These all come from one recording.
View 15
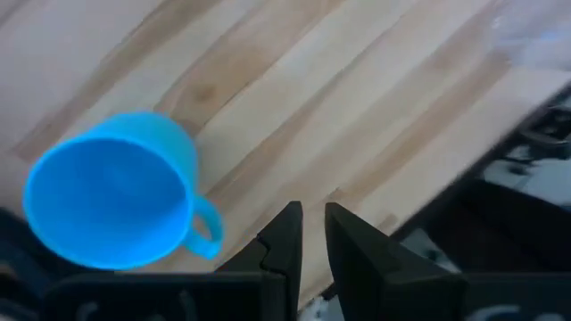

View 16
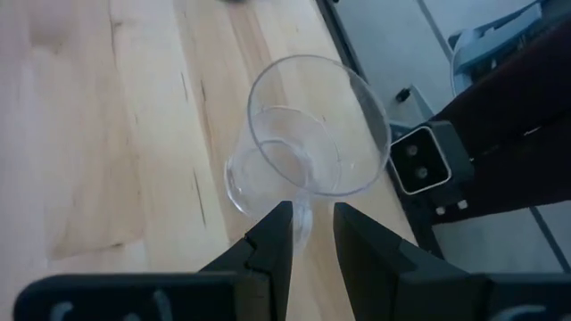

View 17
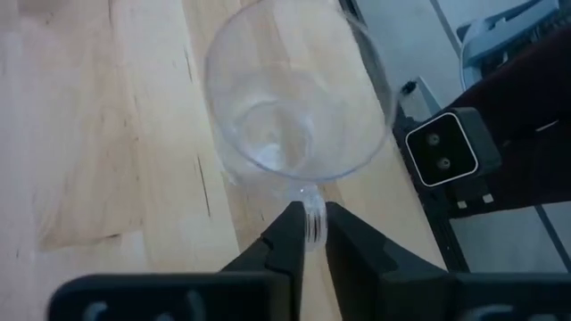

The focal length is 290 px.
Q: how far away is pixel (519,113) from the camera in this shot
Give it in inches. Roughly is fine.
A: About 24 in.
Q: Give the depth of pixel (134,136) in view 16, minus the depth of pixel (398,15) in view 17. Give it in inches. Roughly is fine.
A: -54 in.
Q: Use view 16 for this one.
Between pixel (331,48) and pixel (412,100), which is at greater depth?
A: Pixel (412,100).
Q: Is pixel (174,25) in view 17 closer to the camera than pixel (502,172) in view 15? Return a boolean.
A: True
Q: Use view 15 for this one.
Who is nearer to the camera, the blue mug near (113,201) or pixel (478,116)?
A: The blue mug near (113,201).
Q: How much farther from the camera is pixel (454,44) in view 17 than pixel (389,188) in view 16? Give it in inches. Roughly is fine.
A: 56 in.
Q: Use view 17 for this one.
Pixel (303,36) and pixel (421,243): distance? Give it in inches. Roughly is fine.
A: About 7 in.
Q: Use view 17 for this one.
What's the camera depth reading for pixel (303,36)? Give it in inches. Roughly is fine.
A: About 9 in.
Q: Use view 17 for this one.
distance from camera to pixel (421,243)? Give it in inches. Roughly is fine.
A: About 8 in.
